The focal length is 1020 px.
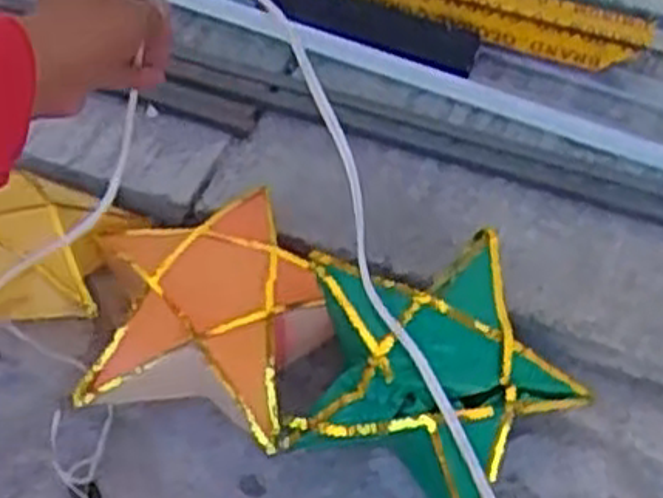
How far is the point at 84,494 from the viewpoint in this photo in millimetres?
741

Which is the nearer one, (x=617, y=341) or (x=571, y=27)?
(x=617, y=341)

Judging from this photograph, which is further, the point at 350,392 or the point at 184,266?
the point at 184,266

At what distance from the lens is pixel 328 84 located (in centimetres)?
93.9

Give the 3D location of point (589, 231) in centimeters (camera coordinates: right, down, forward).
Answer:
(22.6, -1.6, 88.6)

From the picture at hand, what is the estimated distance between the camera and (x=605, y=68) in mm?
1003

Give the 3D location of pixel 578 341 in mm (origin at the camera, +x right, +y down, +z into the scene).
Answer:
(199, 74, 814)

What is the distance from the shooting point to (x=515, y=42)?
101.0 centimetres

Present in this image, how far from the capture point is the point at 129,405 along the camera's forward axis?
0.78m

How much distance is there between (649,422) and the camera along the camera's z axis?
0.79m

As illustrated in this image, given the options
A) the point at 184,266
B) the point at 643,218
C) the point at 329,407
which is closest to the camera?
the point at 329,407

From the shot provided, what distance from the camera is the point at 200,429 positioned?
30.25 inches

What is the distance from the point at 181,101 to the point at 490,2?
1.068 ft

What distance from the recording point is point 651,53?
3.318 feet

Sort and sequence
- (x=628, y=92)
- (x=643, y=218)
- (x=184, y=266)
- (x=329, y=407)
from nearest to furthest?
(x=329, y=407)
(x=184, y=266)
(x=643, y=218)
(x=628, y=92)

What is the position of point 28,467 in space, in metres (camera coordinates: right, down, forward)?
(-0.225, 0.163, 0.778)

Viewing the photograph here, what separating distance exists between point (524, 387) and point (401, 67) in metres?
0.38

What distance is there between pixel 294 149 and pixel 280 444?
32.6cm

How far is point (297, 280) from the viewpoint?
0.78m

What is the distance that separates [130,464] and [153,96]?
1.189 ft

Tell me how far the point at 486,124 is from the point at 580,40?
13.4 cm

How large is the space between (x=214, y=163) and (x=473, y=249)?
10.43 inches

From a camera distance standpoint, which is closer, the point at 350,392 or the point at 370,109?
the point at 350,392
